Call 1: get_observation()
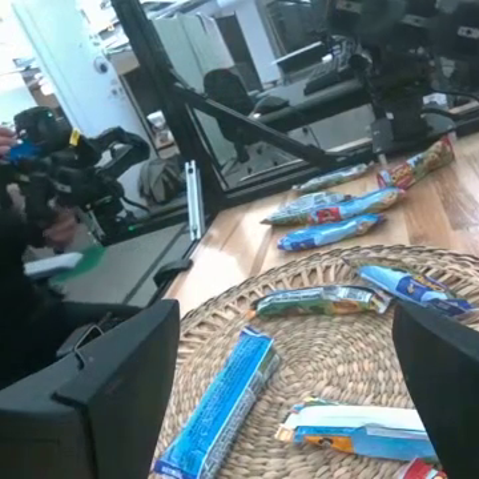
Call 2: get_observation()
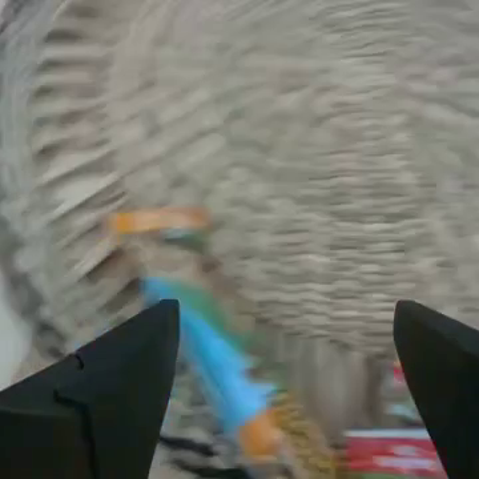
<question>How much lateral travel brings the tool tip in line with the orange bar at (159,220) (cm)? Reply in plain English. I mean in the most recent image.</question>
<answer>Taken left-right from the claw, the orange bar at (159,220) is located 4.9 centimetres to the left.</answer>
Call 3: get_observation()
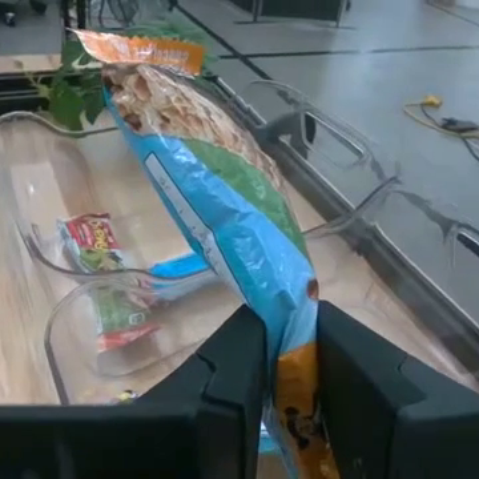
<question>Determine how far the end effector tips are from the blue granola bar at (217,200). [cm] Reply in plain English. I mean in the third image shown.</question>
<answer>The distance separating the blue granola bar at (217,200) from the fingertips is 3.5 centimetres.</answer>
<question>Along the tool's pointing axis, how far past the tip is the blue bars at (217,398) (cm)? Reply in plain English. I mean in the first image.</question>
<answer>The approach depth from the fingertips to the blue bars at (217,398) is about 15.1 centimetres.</answer>
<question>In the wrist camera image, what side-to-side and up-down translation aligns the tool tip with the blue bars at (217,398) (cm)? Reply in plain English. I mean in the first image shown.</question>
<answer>Depth aside, aligning with the blue bars at (217,398) needs a move of 3.0 centimetres to the left and 15.6 centimetres down.</answer>
